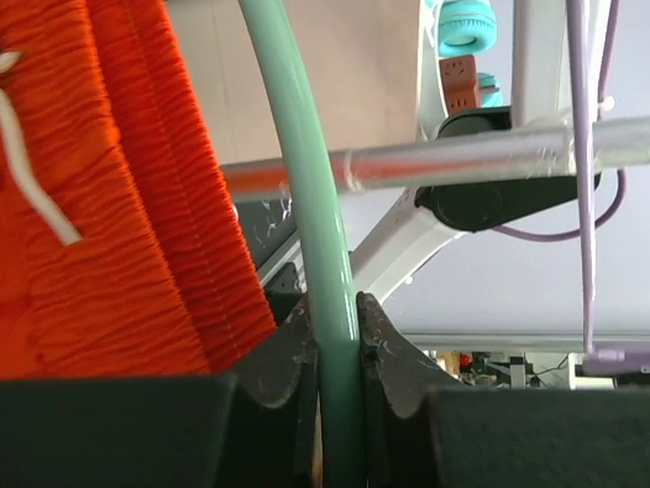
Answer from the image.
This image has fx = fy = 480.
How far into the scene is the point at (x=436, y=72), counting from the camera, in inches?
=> Maybe 16.7 inches.
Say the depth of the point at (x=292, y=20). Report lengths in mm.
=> Somewhere near 425 millimetres.
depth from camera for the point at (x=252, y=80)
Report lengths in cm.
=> It's 45.3 centimetres away.
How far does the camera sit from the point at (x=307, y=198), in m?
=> 0.103 metres from the camera.
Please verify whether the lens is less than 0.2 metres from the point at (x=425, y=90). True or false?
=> False
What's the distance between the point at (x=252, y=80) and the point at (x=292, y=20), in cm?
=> It comes to 6.6 centimetres.
